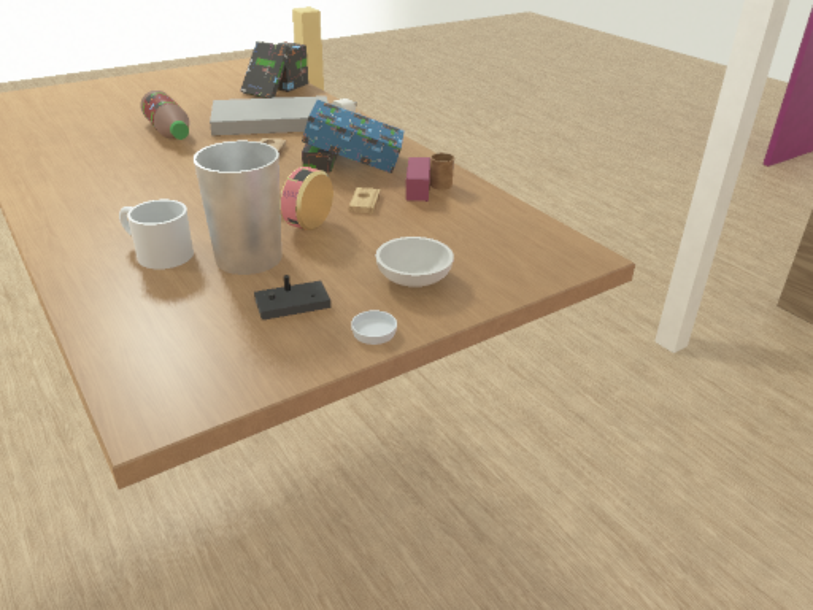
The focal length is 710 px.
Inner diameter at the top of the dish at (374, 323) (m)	0.05
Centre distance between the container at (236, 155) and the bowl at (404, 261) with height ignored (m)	0.22
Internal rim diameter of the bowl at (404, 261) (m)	0.09
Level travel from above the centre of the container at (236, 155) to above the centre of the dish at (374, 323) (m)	0.24
